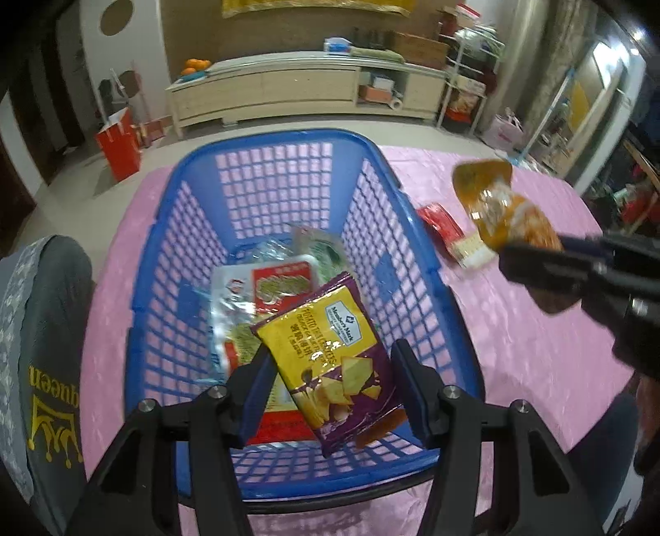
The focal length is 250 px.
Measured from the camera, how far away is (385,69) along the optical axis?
3.787 feet

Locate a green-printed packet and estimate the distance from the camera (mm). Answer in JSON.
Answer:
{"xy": [326, 247], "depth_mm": 255}

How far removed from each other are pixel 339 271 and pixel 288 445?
157 mm

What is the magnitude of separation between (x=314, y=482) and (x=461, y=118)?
6.427 ft

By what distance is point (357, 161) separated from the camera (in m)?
0.21

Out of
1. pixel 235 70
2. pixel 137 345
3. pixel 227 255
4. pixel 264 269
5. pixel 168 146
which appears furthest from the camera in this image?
pixel 168 146

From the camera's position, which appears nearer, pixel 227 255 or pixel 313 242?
pixel 313 242

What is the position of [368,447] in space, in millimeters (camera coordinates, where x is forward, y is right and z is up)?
(118, 20, -97)

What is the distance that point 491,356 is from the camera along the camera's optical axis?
236 mm

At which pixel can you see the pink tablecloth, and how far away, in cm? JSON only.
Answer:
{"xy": [516, 330], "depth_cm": 25.3}

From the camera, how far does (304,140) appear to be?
0.683ft

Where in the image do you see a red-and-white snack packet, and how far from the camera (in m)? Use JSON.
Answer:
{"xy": [281, 282], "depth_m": 0.190}

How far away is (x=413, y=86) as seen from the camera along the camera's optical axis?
1208 mm

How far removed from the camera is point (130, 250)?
27.5 cm

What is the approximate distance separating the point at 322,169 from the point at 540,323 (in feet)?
1.14

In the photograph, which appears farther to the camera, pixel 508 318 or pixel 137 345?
pixel 508 318

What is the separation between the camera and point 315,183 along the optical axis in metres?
0.25

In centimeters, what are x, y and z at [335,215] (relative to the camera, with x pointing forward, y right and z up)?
(27.8, 0.2, 6.8)

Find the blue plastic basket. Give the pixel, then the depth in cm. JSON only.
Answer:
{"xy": [289, 139], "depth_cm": 20.5}

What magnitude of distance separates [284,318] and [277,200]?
18.4cm

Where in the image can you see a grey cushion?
(45, 330)

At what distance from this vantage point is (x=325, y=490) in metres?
0.07

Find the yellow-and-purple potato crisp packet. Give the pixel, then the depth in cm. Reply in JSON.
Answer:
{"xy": [334, 355], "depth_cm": 10.7}
